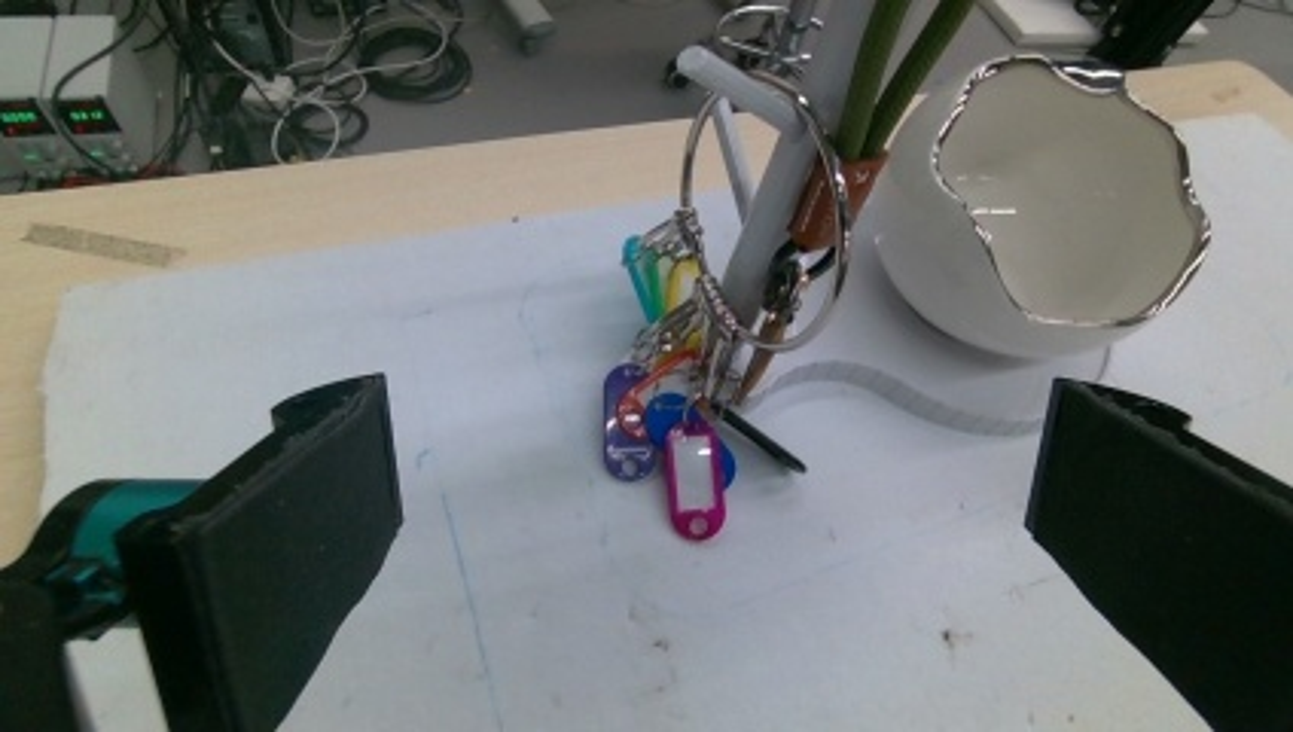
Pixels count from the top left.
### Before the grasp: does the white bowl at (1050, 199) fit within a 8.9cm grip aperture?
no

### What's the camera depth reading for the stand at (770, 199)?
about 21.7cm

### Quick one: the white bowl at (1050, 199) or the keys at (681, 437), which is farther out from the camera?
the white bowl

